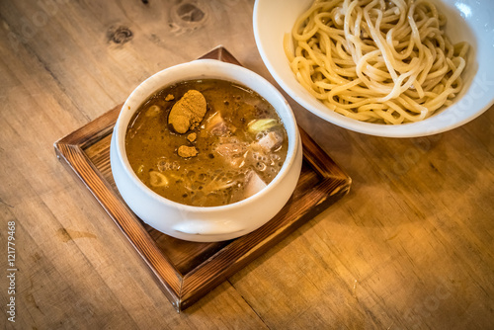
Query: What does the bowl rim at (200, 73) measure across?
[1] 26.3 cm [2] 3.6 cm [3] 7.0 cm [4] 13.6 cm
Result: 4
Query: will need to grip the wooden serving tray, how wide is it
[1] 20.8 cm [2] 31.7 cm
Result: 1
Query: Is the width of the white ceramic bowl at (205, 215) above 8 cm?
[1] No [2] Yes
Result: 2
